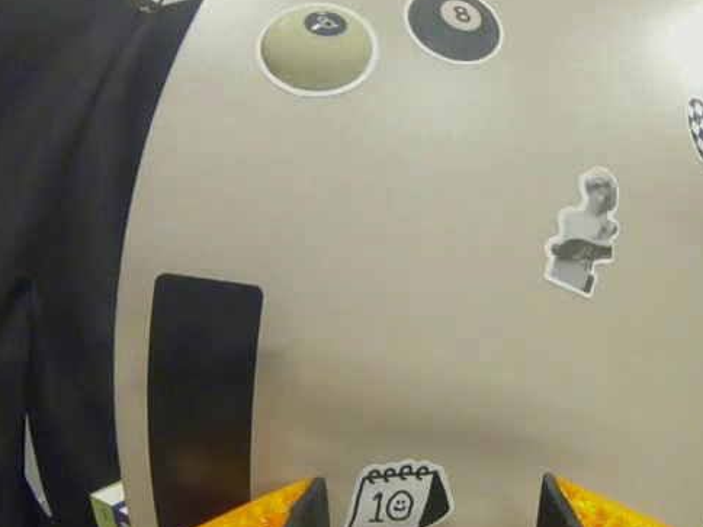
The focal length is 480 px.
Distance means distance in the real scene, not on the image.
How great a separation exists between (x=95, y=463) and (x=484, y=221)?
35.86 inches

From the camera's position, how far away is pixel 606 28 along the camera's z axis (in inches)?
7.31

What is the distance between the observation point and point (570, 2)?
181 millimetres

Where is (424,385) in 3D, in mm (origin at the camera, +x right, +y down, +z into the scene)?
(24, 48, 158)

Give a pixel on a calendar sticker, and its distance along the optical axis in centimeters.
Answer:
(398, 501), 15.4 centimeters

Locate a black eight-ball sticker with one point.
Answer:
(453,23)

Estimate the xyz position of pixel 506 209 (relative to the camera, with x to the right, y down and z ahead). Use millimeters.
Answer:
(56, -23, 168)

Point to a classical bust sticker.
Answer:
(586,233)

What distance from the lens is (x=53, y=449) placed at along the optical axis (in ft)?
2.382

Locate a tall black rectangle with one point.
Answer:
(204, 404)

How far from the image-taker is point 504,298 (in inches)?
6.55

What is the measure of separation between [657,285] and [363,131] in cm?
15.2

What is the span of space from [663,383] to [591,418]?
0.162ft

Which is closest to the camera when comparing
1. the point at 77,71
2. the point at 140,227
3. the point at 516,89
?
the point at 140,227

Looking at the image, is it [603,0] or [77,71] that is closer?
[603,0]

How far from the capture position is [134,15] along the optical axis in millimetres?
931

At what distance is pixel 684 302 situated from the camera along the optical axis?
0.626 ft

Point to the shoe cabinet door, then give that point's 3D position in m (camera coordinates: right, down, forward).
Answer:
[446,311], at (0.033, 0.019, 0.161)

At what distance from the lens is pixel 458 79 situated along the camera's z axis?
0.166m

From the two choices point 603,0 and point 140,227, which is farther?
point 603,0

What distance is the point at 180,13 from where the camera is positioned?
3.059 ft

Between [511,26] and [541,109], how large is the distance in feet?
0.152

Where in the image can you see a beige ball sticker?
(318,48)
